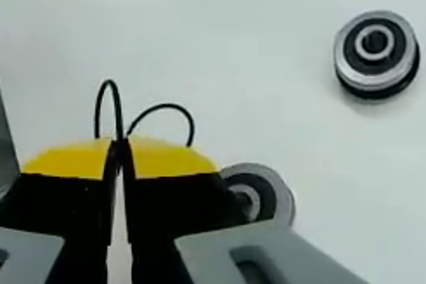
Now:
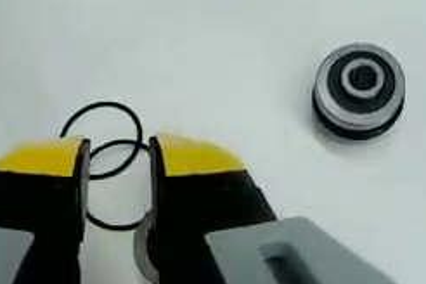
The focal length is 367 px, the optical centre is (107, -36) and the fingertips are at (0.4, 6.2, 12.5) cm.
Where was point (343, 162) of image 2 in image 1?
[368, 121]
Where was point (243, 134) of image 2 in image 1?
[277, 111]
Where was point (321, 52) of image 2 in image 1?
[336, 27]
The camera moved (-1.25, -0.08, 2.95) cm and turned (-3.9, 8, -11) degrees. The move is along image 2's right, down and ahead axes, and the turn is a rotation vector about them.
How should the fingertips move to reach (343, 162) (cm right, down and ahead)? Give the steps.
In image 1: (368, 121)
Lens distortion: too large to triangulate
Depth ≈ 11.0 cm
Right of the camera ≈ 9.6 cm
Down from the camera ≈ 8.0 cm
From the fingertips = (right, down, depth) - fingertips = (9.6, 8.0, 11.0) - (0.4, 6.2, 12.5) = (9.2, 1.8, -1.5) cm
Between the fingers? no
